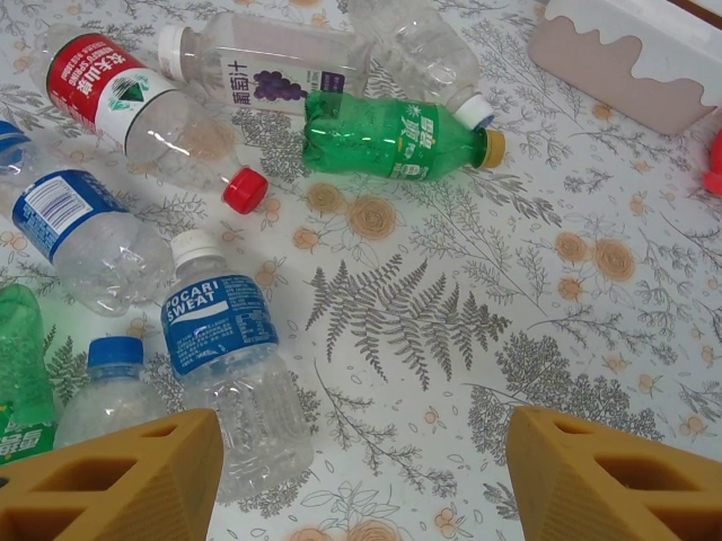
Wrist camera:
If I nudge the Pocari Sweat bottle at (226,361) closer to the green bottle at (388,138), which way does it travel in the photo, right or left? right
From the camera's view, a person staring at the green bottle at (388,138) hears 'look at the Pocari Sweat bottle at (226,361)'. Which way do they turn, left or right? left
